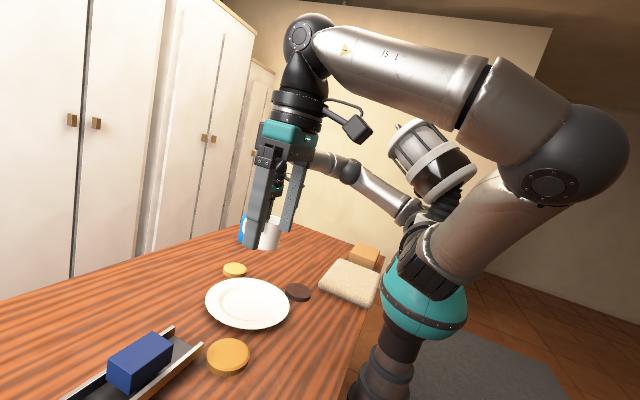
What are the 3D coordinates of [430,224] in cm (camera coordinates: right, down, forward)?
(22.6, 5.0, 55.8)

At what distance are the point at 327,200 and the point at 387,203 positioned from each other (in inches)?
82.12

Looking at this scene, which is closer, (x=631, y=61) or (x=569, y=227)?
(x=631, y=61)

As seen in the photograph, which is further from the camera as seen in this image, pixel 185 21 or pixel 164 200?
pixel 164 200

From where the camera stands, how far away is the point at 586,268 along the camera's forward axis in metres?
3.901

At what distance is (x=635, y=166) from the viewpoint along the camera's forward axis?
11.807 feet

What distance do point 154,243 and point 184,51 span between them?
138.6 centimetres

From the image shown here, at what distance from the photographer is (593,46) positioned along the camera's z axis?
241.2cm

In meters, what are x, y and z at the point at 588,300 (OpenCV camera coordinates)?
(3.870, 1.449, 3.937)

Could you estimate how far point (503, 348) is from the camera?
7.683 ft

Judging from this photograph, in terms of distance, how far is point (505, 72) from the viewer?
0.220 metres

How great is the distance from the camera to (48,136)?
4.289ft

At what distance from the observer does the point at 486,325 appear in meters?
2.685

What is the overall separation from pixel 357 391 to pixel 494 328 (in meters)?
2.618

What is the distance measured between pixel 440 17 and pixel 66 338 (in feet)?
10.038

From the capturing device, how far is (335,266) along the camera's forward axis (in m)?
1.210

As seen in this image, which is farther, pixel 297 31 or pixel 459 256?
pixel 459 256

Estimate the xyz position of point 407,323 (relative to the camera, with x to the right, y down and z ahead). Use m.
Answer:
(0.190, 0.268, 0.593)

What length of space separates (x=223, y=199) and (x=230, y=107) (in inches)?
34.42

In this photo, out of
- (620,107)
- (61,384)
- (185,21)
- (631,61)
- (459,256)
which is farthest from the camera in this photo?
(620,107)

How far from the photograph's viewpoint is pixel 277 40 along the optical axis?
9.517 ft

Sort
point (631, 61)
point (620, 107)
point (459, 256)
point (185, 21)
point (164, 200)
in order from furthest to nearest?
point (620, 107)
point (631, 61)
point (164, 200)
point (185, 21)
point (459, 256)

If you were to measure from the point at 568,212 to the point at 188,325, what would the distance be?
5.021 meters
